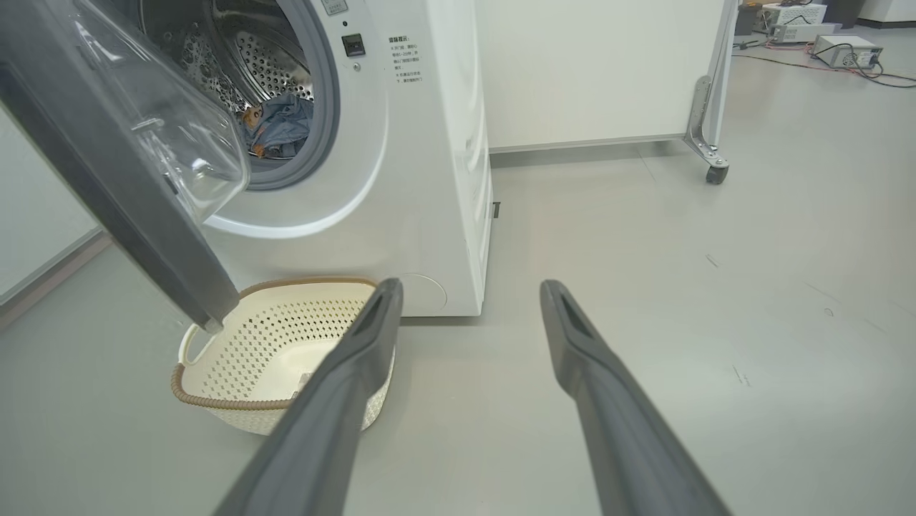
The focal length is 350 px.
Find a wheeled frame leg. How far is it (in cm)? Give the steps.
Pixel: (707, 151)
Edges: (694, 92), (712, 184)
Size in the image = sqrt((712 - 694)**2 + (184 - 92)**2) = 94 px
True size ~ 24.9 cm
Depth = focal length * true size / size in the image = 350 * 24.9 / 94 = 92.7 cm
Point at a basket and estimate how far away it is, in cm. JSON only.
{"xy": [288, 323], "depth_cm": 62.2}
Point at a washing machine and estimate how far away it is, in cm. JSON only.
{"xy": [408, 221], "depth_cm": 49.1}
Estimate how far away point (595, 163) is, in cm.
103.5
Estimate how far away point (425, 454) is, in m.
0.472
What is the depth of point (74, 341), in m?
0.747
